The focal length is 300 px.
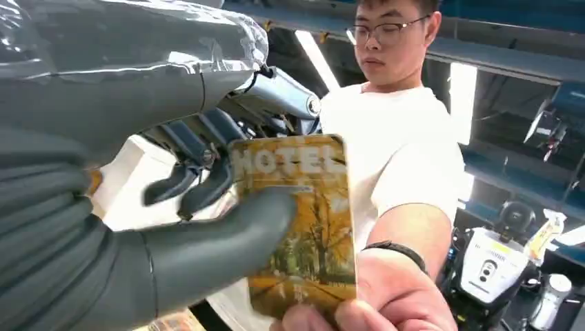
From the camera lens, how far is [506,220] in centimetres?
185.5

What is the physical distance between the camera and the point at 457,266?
1.76m

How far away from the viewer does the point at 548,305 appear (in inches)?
59.72

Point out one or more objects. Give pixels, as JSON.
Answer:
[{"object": "card", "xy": [304, 221]}]

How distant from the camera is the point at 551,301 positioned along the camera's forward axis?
4.984 ft

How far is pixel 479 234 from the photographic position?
1.75m
